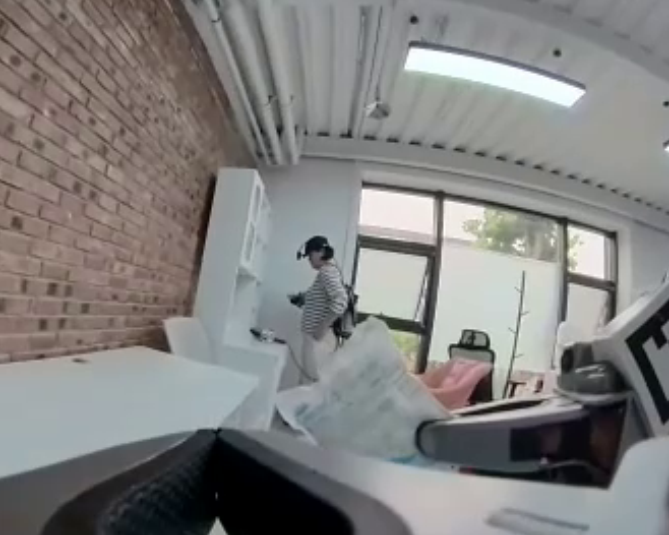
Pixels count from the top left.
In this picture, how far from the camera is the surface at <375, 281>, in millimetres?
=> 3710 millimetres
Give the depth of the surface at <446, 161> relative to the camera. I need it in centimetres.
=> 356.6 centimetres
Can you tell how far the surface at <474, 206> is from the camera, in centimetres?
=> 399.6 centimetres
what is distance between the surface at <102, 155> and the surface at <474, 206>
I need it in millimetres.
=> 4063 millimetres
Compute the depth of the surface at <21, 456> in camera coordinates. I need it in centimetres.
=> 25.4 centimetres
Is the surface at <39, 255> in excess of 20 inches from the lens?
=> yes
